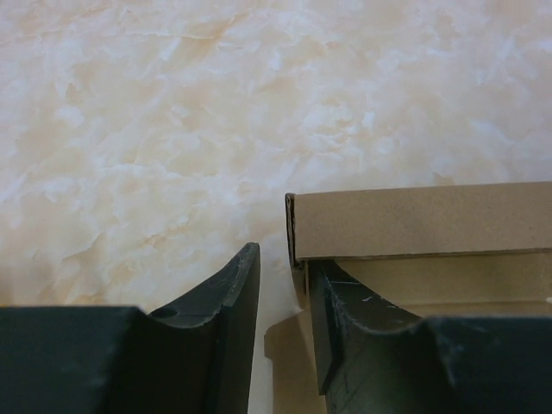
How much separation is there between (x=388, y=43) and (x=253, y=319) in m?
0.220

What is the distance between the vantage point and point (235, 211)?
20.2 centimetres

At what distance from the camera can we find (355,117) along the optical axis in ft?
0.725

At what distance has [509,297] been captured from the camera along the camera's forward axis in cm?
16.7

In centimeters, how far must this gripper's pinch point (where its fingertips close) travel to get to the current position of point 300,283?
4.1

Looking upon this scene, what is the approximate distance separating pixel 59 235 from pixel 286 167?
0.146m

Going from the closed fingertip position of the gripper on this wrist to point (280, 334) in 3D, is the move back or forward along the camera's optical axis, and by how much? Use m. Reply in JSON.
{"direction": "forward", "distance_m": 0.024}

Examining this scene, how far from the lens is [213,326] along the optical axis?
62mm

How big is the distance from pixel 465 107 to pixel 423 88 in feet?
0.096

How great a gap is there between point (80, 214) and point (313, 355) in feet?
0.536

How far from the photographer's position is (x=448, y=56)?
0.769ft

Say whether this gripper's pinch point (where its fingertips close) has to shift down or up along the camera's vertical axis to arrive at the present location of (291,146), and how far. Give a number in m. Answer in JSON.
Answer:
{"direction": "up", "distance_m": 0.058}

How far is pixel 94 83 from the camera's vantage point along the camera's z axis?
251mm

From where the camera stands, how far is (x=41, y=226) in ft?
0.683

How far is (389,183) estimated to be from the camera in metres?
0.202

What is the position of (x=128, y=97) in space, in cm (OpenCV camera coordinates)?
(-11.1, -8.0, 24.3)

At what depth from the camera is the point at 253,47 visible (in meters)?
0.252

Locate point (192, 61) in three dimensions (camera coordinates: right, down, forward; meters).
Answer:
(-0.066, -0.109, 0.251)

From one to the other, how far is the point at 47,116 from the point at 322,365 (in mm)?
258

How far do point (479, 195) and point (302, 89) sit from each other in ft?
0.504

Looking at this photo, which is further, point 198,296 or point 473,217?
point 473,217

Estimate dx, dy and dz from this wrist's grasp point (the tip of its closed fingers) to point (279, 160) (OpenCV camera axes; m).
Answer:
(-0.002, -0.049, 0.064)

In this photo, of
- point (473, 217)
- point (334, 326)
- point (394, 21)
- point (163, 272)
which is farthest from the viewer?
point (394, 21)

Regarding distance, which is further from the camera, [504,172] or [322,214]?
[504,172]

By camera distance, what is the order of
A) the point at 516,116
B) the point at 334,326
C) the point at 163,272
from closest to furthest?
the point at 334,326
the point at 163,272
the point at 516,116

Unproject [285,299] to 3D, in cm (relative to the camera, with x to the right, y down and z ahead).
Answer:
(0.2, 4.9, 18.1)

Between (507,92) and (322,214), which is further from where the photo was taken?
(507,92)
